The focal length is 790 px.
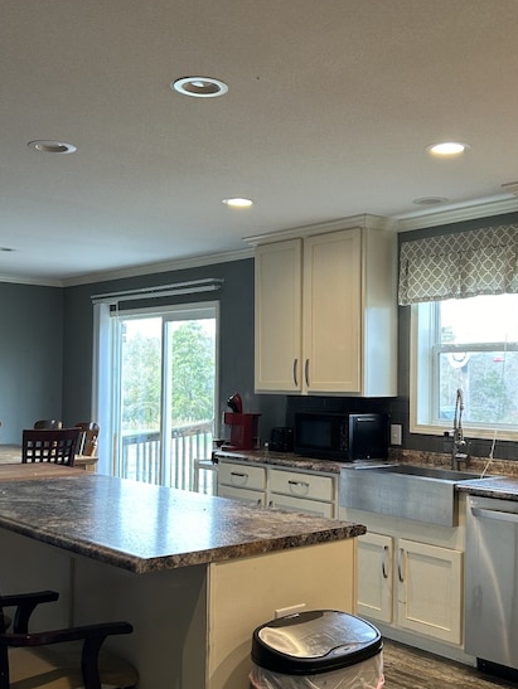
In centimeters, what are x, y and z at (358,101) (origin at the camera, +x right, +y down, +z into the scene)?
(35, -85, 280)

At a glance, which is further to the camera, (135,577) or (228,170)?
(228,170)

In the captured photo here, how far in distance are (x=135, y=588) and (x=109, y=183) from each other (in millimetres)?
2274

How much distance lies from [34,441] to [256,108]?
2.96 metres

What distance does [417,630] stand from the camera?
12.8ft

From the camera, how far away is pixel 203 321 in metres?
6.56

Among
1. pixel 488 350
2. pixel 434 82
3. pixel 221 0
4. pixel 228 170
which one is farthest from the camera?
pixel 488 350

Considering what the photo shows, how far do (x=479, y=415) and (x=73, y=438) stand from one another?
8.51 ft

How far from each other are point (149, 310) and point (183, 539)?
4981 millimetres

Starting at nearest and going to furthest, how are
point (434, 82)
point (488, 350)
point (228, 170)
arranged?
point (434, 82) < point (228, 170) < point (488, 350)

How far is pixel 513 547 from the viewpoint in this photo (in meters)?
3.44

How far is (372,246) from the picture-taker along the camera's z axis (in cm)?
471

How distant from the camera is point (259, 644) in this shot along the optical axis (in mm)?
2099

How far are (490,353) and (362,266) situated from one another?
2.97ft

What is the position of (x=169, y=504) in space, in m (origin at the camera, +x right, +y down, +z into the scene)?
(-0.33, 0.59, 2.88)

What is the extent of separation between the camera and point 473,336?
14.9ft

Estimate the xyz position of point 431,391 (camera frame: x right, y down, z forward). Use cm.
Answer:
(105, 28, 471)

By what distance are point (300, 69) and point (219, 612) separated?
1671mm

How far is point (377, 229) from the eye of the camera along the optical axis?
4.73 metres

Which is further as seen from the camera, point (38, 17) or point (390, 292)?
point (390, 292)

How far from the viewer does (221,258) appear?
20.4ft

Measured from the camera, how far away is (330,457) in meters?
4.73

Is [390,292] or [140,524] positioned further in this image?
[390,292]
